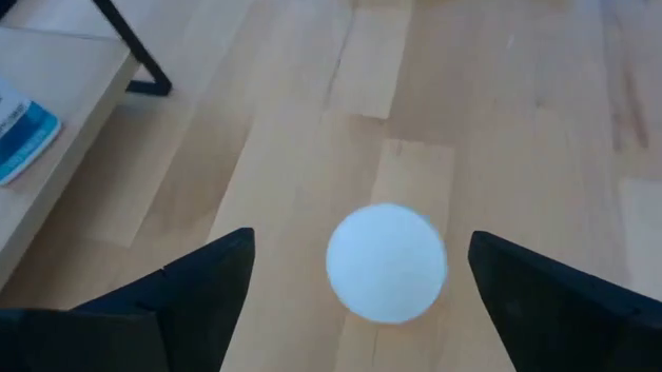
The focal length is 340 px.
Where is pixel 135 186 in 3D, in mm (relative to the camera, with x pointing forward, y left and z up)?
(233, 134, 0)

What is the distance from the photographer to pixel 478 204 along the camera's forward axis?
0.201 metres

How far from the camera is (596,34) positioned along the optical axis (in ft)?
0.810

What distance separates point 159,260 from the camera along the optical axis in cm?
20.8

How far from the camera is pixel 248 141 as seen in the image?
23.9 centimetres

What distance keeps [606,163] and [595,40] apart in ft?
0.341

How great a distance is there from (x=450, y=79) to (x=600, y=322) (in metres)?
0.212

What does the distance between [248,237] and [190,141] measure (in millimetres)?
170

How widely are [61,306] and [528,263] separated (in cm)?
24.7

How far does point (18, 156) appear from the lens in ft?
0.613

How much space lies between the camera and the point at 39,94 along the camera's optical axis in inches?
8.56

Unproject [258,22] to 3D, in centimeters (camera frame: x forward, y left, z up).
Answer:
(29.2, 6.2, 14.0)

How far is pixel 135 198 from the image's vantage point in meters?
0.229

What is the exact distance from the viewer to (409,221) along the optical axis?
5.21 inches

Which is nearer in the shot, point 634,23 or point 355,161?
point 355,161

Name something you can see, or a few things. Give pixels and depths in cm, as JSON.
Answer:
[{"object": "white-capped bottle", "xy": [387, 261], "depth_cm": 12.7}]

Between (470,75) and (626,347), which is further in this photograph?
(470,75)

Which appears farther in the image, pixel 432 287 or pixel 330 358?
pixel 330 358
